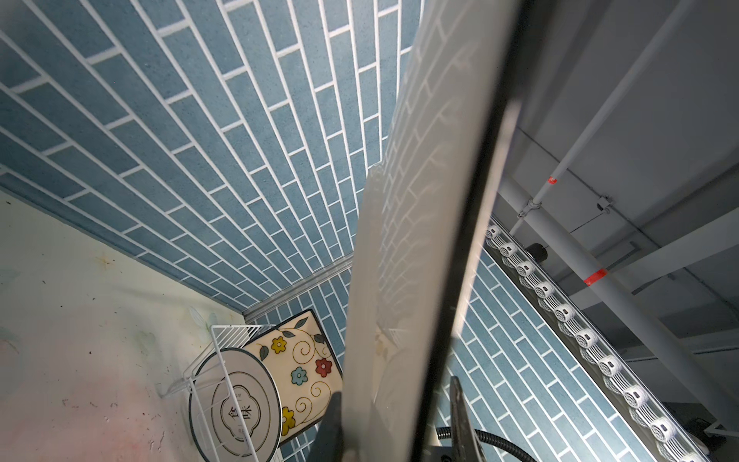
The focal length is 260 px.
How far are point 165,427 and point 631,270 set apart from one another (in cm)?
300.5

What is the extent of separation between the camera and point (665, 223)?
2031 millimetres

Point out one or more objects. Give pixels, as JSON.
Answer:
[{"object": "round plate", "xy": [228, 409]}]

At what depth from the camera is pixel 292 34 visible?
36.1 cm

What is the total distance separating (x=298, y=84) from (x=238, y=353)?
408 millimetres

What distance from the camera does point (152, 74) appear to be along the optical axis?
32.5 centimetres

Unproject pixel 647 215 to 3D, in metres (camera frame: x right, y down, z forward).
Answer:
(2.352, -0.286, 2.115)

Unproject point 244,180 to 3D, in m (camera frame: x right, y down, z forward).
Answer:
(-0.222, -0.129, 0.500)

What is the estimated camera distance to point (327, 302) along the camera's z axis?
89.1cm

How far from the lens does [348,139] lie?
0.545 metres

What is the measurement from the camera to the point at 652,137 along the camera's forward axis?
1.929 metres

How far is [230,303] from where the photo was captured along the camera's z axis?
806 millimetres

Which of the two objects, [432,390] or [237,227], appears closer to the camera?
[432,390]

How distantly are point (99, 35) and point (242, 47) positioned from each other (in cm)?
14.4

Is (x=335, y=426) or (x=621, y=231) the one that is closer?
(x=335, y=426)

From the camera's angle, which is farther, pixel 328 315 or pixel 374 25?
pixel 328 315

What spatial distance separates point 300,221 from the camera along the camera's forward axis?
670mm

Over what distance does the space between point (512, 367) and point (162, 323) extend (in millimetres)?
867
